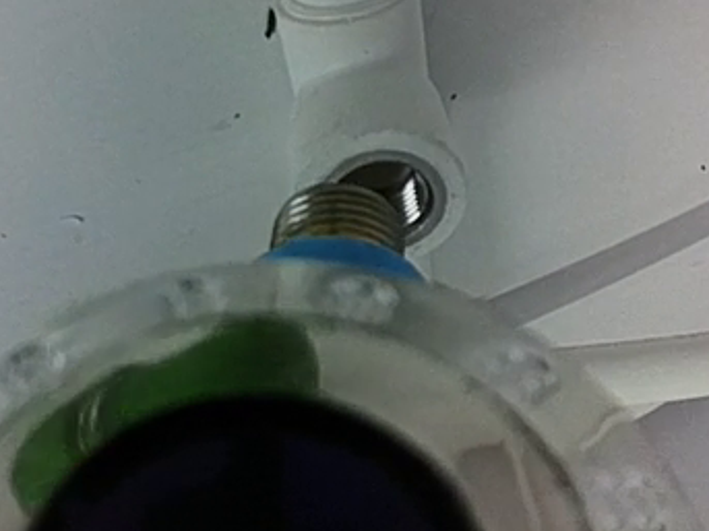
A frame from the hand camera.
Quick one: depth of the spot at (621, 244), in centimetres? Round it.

30

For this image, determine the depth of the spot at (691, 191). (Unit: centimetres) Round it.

30

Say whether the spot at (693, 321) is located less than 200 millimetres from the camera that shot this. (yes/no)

No.

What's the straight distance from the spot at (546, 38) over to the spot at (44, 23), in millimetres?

147

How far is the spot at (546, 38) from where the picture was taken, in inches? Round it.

8

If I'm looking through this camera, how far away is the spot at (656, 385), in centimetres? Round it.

24

